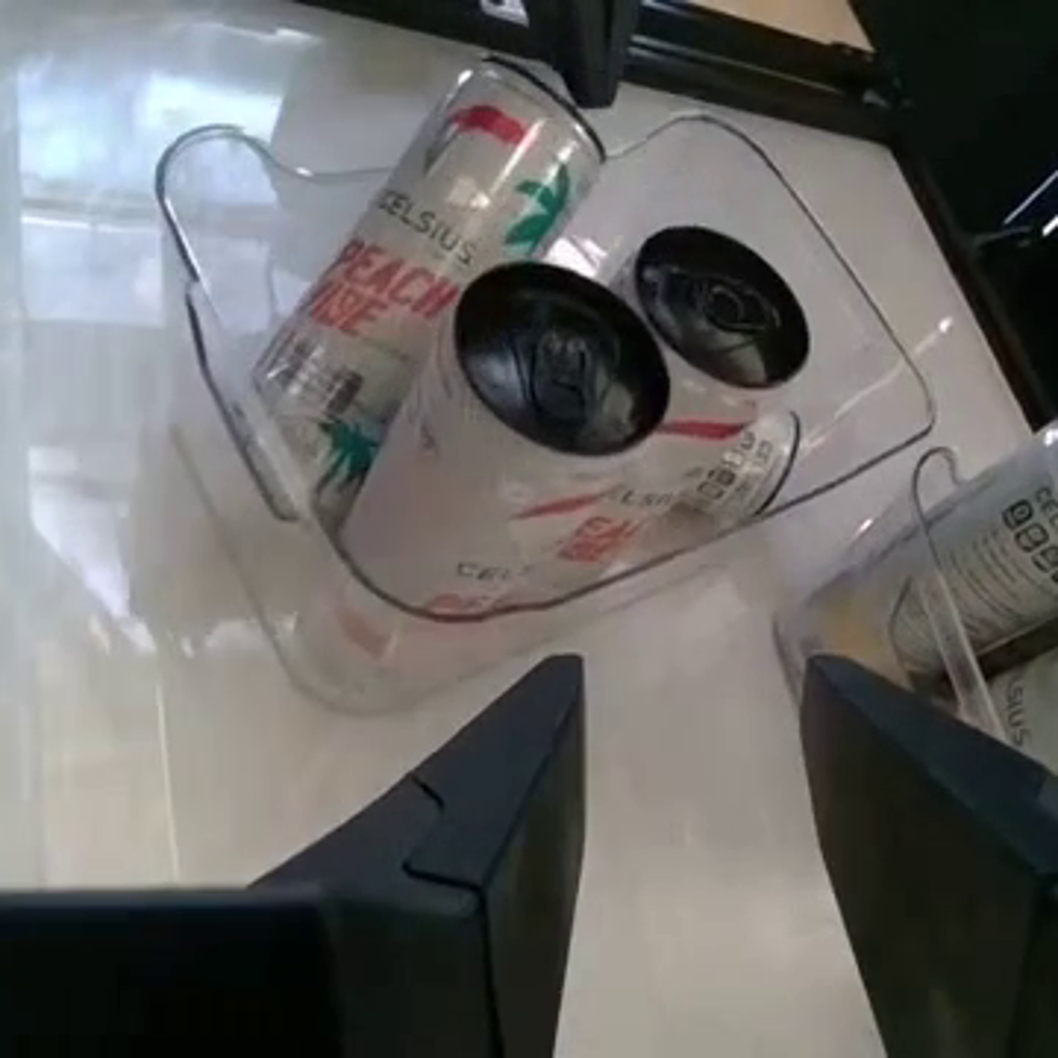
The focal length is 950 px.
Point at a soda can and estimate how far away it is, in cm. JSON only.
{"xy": [486, 189], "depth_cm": 29.6}
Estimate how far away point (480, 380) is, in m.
0.224
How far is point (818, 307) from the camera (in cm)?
57.0
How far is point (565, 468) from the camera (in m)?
0.228
